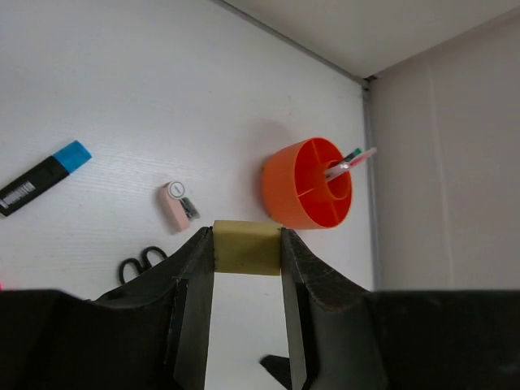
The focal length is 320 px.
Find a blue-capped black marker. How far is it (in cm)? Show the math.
Location: (57, 166)
Endpoints: (34, 167), (48, 188)
Apparent size = √((48 - 34)² + (188 - 167)²) = 25 px
True size ≈ 2.5 cm
Distance = focal length · true size / apparent size = 320 · 2.5 / 25 = 32.0 cm
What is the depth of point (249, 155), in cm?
53.8
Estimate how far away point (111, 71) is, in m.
0.406
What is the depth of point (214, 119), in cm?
50.1
